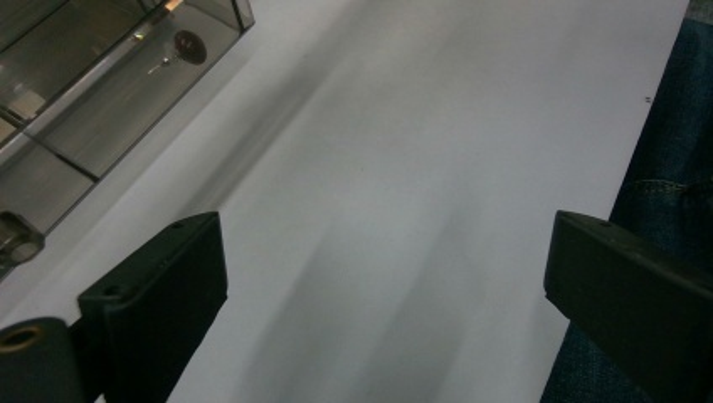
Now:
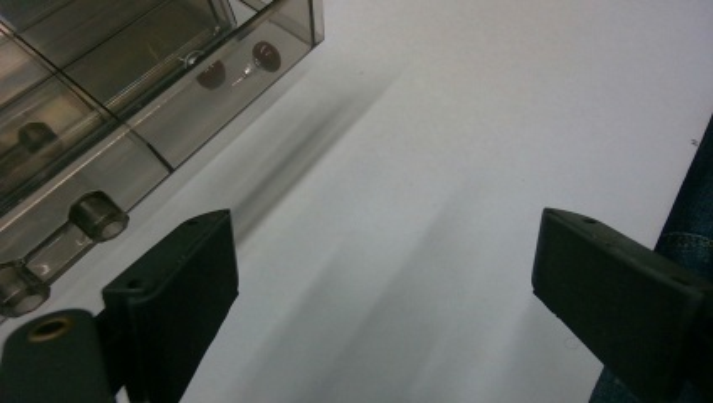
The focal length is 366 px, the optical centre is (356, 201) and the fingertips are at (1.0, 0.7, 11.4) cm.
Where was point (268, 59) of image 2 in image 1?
[190, 50]
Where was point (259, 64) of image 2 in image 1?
[180, 56]
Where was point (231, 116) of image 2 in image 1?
[159, 114]
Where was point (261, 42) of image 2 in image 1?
[181, 31]
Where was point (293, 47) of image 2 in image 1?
[219, 34]
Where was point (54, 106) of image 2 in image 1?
out of view
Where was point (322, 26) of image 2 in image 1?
[248, 7]
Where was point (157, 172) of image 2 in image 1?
[78, 183]
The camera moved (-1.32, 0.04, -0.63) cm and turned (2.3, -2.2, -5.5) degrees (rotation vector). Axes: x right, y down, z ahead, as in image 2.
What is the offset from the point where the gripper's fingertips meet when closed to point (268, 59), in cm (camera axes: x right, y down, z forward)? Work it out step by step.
In image 1: (190, 50)
Lens distortion: small
Without the rotation = (190, 50) rotated by (-2.3, 2.2, 5.5) degrees = (223, 55)
Parallax in x = 223 - 268 = -45 px
Pixels from centre = 223 - 356 = -133 px
Depth = (focal length · move right - pixels from centre · move ahead) / parallax = (366 · (-1.32) - (-133) · (-0.63)) / (-45) = (-483.12 - 83.79) / (-45) = -566.91 / (-45) = 12.6 cm
Right of the camera = (x - centre x) · depth / focal length = (268 - 356) · 12.6 / 366 = -3.0 cm
Down from the camera = (y - centre y) · depth / focal length = (59 - 201) · 12.6 / 366 = -4.9 cm
Offset = (right, down, depth) - fingertips = (-3.0, -4.9, 12.6) - (1.0, 0.7, 11.4) = (-4.0, -5.6, 1.2) cm
Between the fingers? no
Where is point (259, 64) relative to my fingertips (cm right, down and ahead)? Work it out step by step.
In image 1: (180, 56)
Lens distortion: small
Without the rotation = (180, 56) rotated by (-2.3, 2.2, 5.5) degrees = (213, 60)
Parallax in x = 213 - 259 = -46 px
Pixels from centre = 213 - 356 = -143 px
Depth = (focal length · move right - pixels from centre · move ahead) / parallax = (366 · (-1.32) - (-143) · (-0.63)) / (-46) = (-483.12 - 90.09) / (-46) = -573.21 / (-46) = 12.5 cm
Right of the camera = (x - centre x) · depth / focal length = (259 - 356) · 12.5 / 366 = -3.3 cm
Down from the camera = (y - centre y) · depth / focal length = (64 - 201) · 12.5 / 366 = -4.7 cm
Offset = (right, down, depth) - fingertips = (-3.3, -4.7, 12.5) - (1.0, 0.7, 11.4) = (-4.3, -5.4, 1.1) cm
Between the fingers? no
